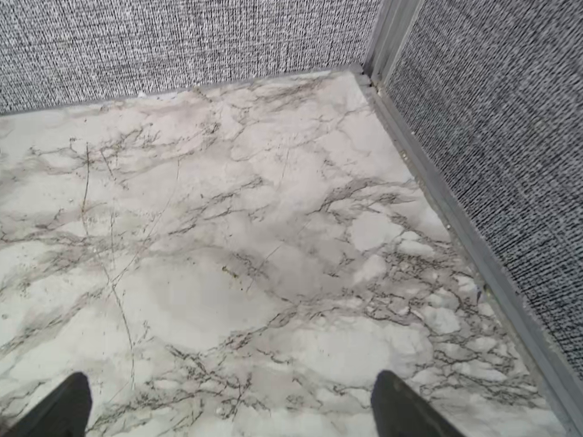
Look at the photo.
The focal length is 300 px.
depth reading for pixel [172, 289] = 27 centimetres
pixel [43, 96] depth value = 37 centimetres
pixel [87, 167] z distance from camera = 33 centimetres
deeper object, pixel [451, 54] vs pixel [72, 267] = Pixel [451, 54]
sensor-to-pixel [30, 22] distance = 31 centimetres
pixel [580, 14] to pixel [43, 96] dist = 59 centimetres
